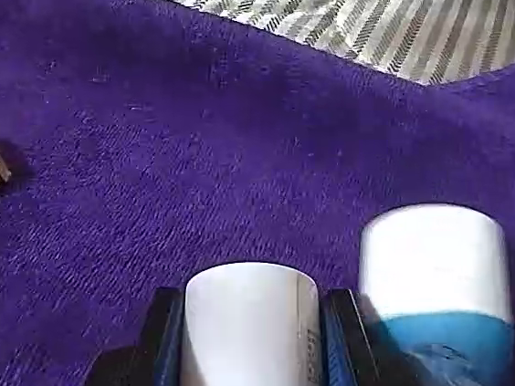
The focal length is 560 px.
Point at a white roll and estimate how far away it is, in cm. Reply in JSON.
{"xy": [249, 346], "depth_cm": 9.8}
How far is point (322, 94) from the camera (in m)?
0.151
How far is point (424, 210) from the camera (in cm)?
12.4
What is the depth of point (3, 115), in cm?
17.6
